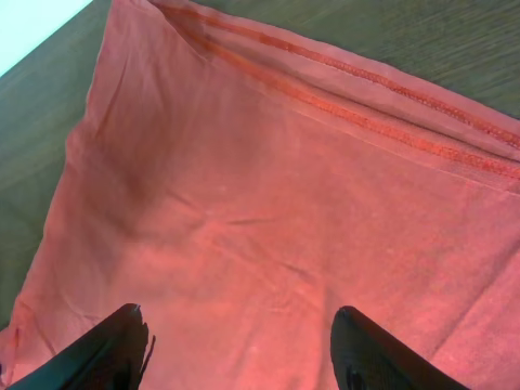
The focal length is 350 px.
[INFO] fingertip advance needed to reach the cloth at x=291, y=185 (centimetres): 17
[INFO] the cloth horizontal side vs hand: right
